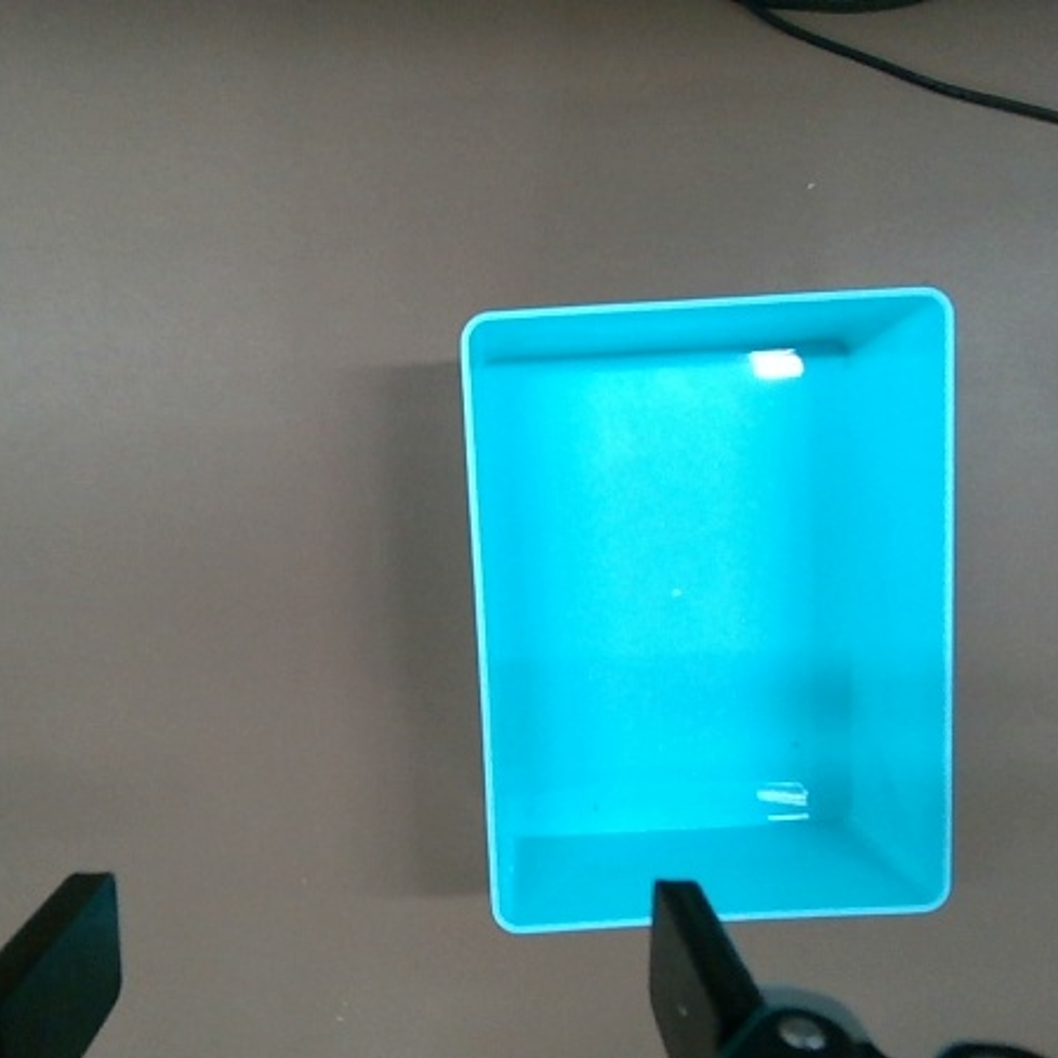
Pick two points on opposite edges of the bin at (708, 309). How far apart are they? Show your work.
Real span ≈ 31.0 cm
Edges: (705, 301), (737, 919)
Span in the image = √((737 - 705)² + (919 - 301)²) = 619 px
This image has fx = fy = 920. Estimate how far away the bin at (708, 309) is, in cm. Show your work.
Depth = focal length · real span / span in the image = 920 · 31.0 / 619 = 46.1 cm
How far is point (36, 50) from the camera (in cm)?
52.4
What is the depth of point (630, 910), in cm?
47.8
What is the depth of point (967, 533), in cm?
54.5
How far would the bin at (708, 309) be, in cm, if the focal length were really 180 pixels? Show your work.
Depth = focal length · real span / span in the image = 180 · 31.0 / 619 = 9.0 cm
